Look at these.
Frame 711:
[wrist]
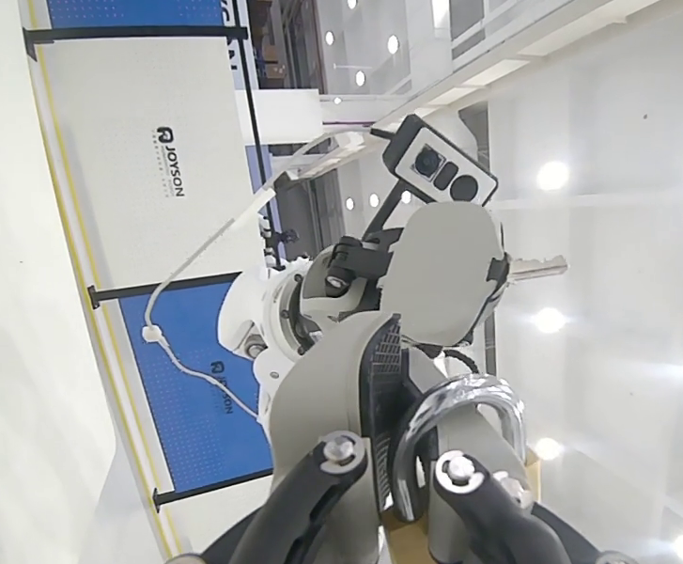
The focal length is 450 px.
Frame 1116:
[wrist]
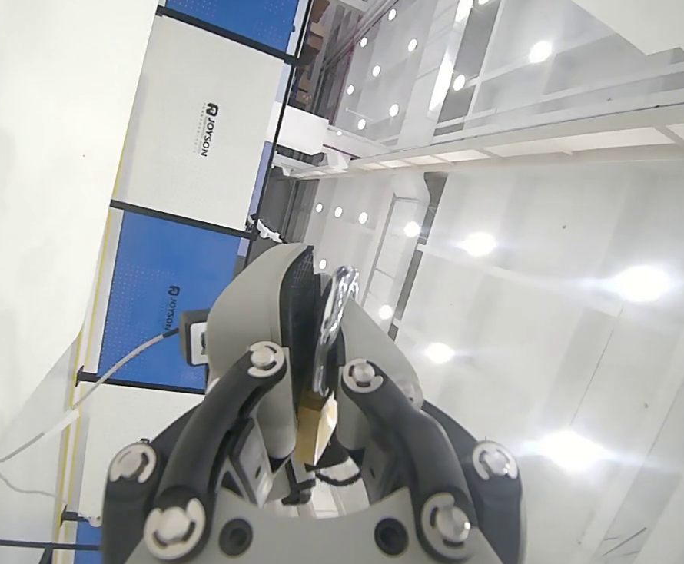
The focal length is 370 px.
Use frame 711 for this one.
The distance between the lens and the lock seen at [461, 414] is 0.11 m.
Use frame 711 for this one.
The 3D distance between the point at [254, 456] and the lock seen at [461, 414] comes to 3.59 m.
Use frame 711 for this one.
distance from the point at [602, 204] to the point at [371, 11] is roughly 4.61 m
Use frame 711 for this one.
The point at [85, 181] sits 2.92 m from the camera.
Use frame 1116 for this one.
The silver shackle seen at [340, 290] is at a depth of 0.12 m.
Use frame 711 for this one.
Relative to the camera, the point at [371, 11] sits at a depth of 7.26 m.
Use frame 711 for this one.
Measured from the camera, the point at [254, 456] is 3.38 m away.
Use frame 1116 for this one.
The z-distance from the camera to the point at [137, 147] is 2.65 m.
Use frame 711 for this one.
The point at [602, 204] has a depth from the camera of 4.91 m.
